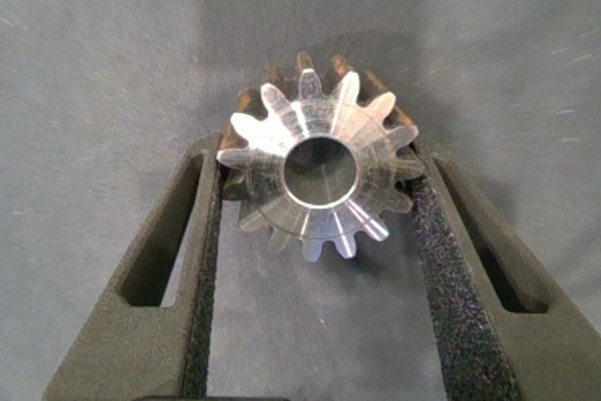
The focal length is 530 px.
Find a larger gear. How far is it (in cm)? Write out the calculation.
Location: (322, 167)
Opposite edges: (254, 230), (390, 94)
Apparent size = √((390 − 254)² + (230 − 94)²) = 192 px
Physical size ≈ 4.2 cm
Distance = focal length × physical size ÷ apparent size = 530 × 4.2 ÷ 192 = 11.6 cm
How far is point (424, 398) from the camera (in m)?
0.171
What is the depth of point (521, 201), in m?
0.150
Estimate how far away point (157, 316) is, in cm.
7.3
